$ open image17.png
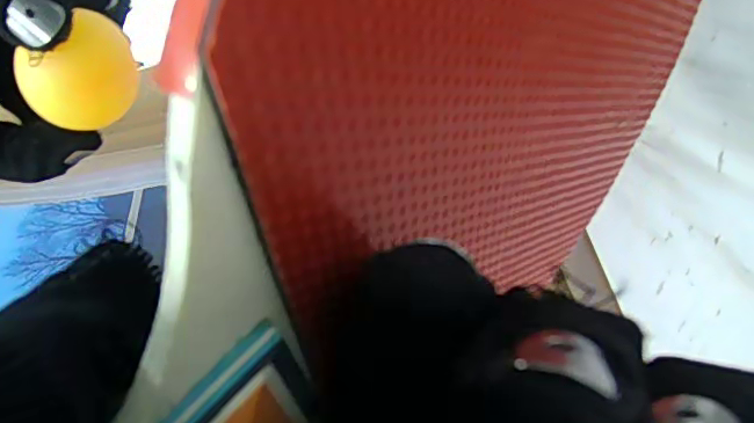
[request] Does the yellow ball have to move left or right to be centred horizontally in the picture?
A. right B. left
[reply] A.
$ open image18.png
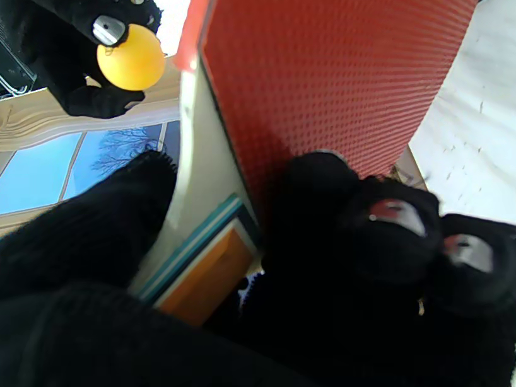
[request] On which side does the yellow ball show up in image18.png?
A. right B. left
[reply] B.
